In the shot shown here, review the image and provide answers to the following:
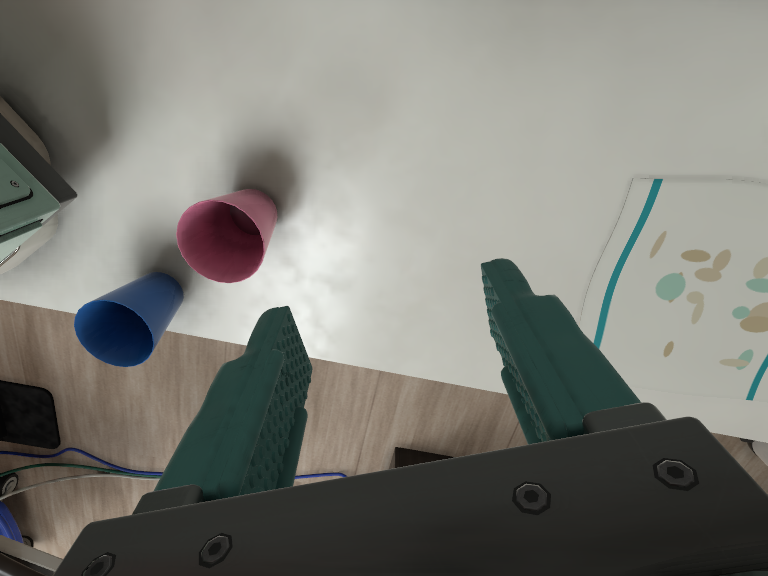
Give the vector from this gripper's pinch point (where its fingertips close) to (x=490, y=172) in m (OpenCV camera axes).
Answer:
(0.089, -0.110, 0.221)

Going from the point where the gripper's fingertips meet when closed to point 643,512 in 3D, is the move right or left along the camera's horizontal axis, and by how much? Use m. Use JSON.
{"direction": "right", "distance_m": 0.028}

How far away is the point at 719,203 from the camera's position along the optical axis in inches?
14.86

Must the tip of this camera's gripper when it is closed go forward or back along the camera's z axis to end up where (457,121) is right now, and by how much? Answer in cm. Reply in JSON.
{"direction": "forward", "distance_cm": 20.4}

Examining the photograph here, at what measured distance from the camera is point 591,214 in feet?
1.27

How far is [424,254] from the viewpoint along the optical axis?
40.9 cm

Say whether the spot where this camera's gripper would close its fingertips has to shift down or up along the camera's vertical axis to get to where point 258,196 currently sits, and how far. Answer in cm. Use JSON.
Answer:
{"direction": "up", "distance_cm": 8.8}

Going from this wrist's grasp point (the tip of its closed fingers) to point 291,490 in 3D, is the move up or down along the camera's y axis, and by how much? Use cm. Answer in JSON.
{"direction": "down", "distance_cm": 2.0}

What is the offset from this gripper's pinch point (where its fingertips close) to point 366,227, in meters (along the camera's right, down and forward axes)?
(-0.019, -0.066, 0.246)

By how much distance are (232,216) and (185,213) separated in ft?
0.27

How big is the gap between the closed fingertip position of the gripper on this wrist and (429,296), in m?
0.28

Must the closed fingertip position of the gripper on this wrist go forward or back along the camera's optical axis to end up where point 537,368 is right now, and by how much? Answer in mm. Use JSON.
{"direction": "back", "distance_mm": 61}

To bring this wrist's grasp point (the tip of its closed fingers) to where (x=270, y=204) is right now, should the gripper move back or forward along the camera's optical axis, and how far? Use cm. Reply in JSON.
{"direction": "forward", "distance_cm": 22.6}

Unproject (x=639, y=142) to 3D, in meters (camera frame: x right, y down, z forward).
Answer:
(0.210, -0.120, 0.359)

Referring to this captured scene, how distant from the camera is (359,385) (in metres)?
1.55

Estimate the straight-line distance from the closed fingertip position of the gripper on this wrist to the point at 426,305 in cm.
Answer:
28.2

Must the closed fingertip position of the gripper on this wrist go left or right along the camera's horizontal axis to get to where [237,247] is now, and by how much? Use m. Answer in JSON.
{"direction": "left", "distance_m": 0.131}

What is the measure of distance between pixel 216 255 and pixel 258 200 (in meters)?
0.06

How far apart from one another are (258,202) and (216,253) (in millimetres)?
56

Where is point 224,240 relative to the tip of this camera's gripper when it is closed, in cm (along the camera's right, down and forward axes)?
(-14.1, -5.2, 22.5)
